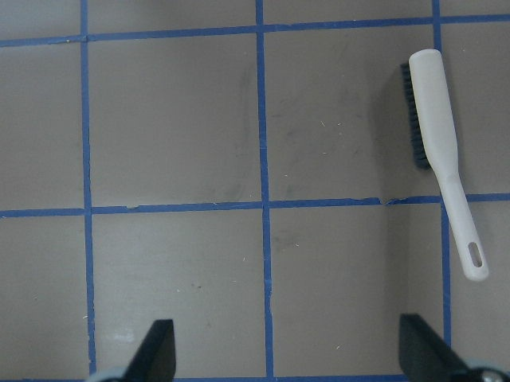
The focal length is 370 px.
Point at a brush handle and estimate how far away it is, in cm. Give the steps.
Pixel: (468, 243)
Edge pixels: (449, 176), (478, 280)
Span in the image = √((478 - 449)² + (280 - 176)²) = 108 px
Real span ≈ 12.0 cm
Distance from the camera = focal length × real span / span in the image = 370 × 12.0 / 108 = 41.1 cm
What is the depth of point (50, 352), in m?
0.51
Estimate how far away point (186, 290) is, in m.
0.50
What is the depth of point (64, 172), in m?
0.51
